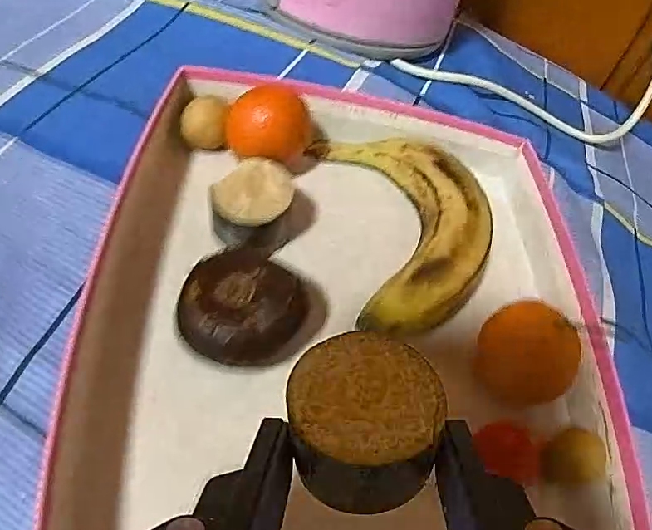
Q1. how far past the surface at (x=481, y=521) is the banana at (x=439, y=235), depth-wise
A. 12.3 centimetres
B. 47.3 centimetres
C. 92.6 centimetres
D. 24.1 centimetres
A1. A

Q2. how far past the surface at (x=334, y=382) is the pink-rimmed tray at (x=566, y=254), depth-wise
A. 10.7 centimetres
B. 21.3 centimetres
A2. A

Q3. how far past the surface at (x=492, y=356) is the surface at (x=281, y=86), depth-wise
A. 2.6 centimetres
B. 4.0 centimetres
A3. B

